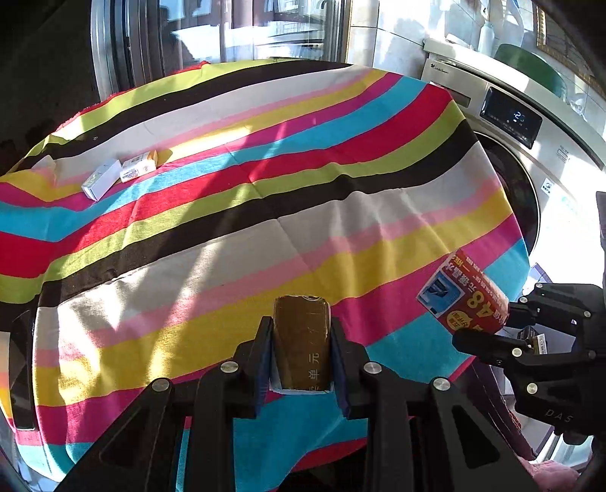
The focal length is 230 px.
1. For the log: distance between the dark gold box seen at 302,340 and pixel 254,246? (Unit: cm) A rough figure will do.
Approx. 17 cm.
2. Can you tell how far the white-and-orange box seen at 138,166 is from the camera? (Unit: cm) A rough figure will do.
Approx. 35 cm.
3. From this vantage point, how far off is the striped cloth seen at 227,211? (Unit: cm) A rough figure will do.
Approx. 29 cm.
